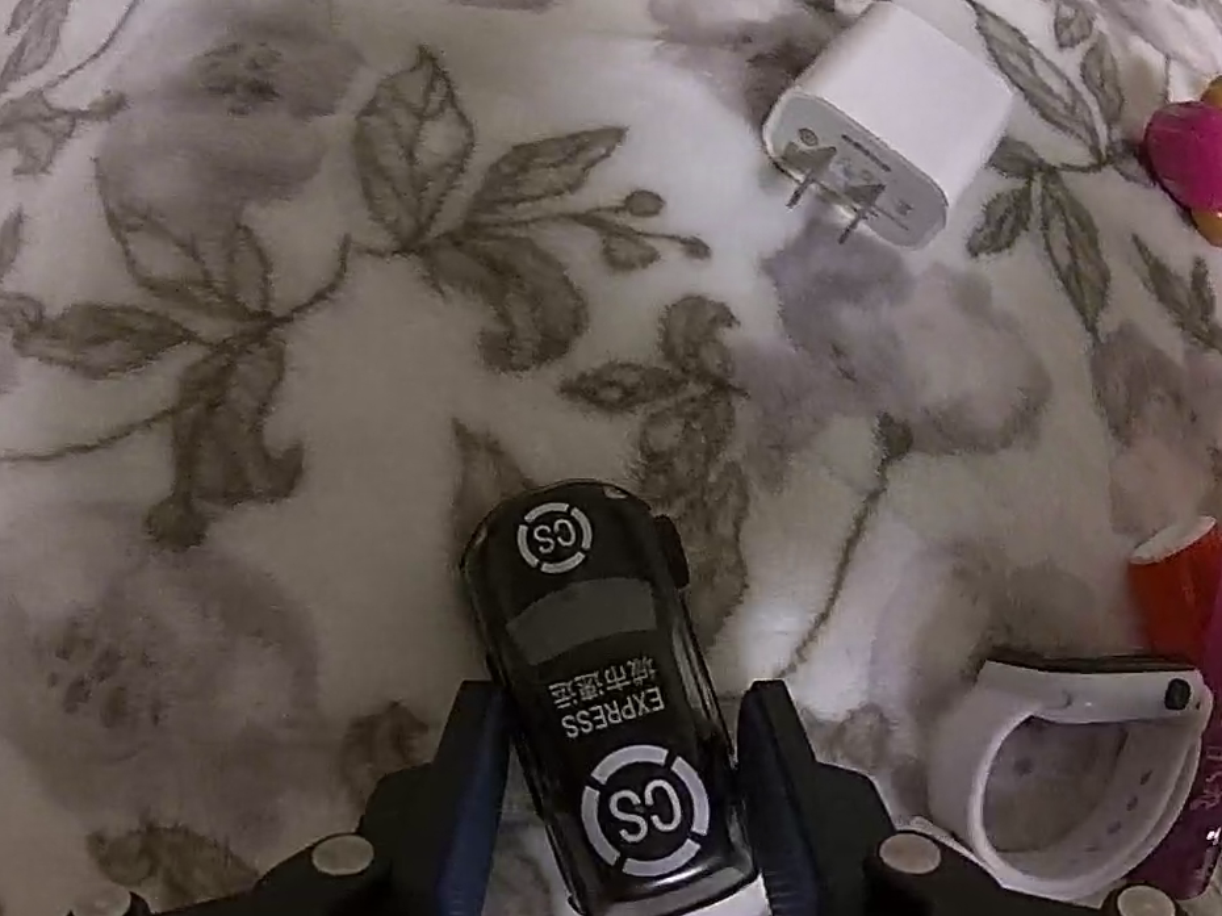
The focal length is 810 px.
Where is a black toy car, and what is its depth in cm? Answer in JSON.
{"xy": [577, 577], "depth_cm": 11.9}
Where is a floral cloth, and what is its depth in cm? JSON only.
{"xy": [220, 150], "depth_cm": 14.8}
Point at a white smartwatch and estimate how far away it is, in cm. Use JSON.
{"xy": [1154, 712], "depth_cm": 11.5}
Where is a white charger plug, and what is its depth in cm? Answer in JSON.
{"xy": [898, 113], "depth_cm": 14.2}
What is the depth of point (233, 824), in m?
0.12
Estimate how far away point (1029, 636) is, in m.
0.15
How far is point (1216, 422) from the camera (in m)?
0.17
